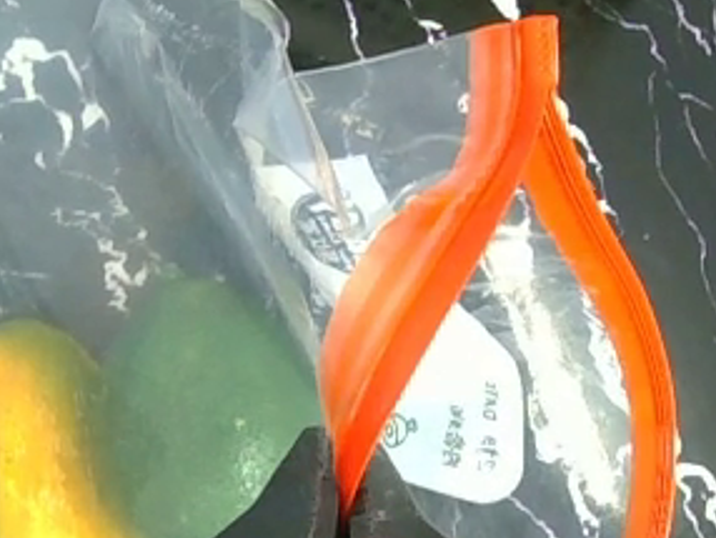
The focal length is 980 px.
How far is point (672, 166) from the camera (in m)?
0.421
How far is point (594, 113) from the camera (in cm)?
41.0
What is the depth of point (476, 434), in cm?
38.3
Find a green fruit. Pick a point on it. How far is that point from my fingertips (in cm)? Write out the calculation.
Where the fingertips would meet: at (346, 456), depth ≈ 14.9 cm
Green fruit: at (214, 389), depth ≈ 33.8 cm
Forward = object depth - fingertip depth = 33.8 - 14.9 = 18.9 cm
Right of the fingertips ≈ -4.8 cm
Down from the fingertips ≈ 0.1 cm
Distance = sqrt(forward^2 + right^2 + down^2) = sqrt(18.9^2 + (-4.8)^2 + 0.1^2) = 19.5 cm
